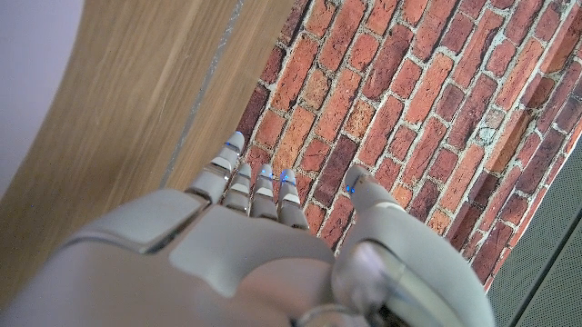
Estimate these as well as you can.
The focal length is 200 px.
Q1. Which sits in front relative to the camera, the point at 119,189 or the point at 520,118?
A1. point at 119,189

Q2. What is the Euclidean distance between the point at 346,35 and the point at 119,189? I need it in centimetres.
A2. 56.3

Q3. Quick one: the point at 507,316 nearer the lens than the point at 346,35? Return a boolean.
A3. False

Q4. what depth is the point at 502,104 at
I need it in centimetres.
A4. 56.1

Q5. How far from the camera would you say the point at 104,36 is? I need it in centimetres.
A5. 13.0

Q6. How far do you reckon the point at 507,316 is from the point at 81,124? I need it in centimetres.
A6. 177.6

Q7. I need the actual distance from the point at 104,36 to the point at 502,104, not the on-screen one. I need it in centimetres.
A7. 82.6

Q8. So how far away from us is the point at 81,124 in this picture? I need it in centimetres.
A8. 14.1

